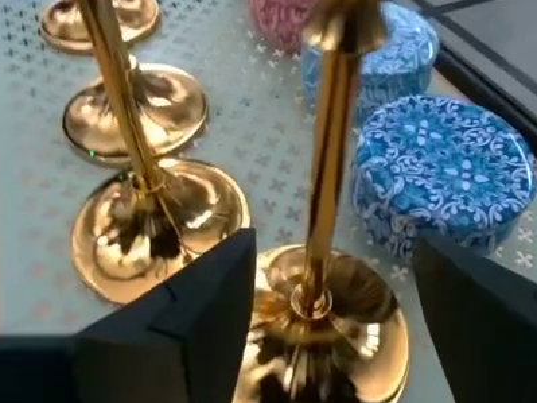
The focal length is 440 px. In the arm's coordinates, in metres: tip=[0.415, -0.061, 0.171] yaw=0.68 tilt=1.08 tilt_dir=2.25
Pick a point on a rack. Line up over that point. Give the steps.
Rack: pixel (6, 28)
Spot straight below the gripper: (341, 248)
Error right in the picture ≈ -0.181 m
Error up in the picture ≈ 0.169 m
Picture right, in the arm's axes = (cos(yaw), sin(yaw)) = (cos(0.68), sin(0.68)) = (0.778, 0.629)
Picture up, in the arm's axes = (-sin(yaw), cos(yaw)) = (-0.629, 0.778)
Move = error right × picture right + error up × picture up = -0.181 × (0.778, 0.629) + 0.169 × (-0.629, 0.778) = (-0.247, 0.018) m
Target = tip + move = (0.415, -0.061) + (-0.247, 0.018) = (0.168, -0.043) m
Distance to move = √((-0.247)² + 0.018²) = 0.248 m
Lined up to begin with (within 0.02 m)? 0.248 ≥ 0.02, so no
